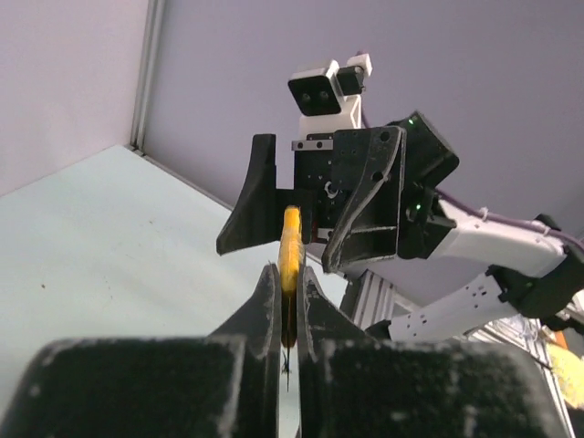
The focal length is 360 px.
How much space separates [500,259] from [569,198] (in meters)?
0.39

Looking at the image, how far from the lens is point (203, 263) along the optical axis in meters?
0.77

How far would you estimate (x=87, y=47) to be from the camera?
0.69 metres

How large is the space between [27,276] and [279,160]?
56.4cm

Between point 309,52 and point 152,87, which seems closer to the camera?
point 309,52

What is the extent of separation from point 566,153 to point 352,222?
25.29 inches

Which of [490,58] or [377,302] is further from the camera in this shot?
[377,302]

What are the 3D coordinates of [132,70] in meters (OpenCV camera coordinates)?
(-0.385, -0.358, 0.838)

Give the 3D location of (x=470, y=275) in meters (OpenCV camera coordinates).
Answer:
(0.433, 0.131, 0.876)

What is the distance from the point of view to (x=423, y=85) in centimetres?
69.3

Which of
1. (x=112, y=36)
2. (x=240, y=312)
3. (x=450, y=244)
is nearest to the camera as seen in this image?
(x=240, y=312)

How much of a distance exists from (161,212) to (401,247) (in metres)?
0.61

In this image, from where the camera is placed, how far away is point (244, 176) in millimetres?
953

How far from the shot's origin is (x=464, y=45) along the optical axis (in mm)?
637

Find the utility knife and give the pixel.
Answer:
[290,242]

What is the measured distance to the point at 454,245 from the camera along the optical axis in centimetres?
41.7

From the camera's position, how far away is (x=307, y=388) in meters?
0.05

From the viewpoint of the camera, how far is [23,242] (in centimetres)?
63.8
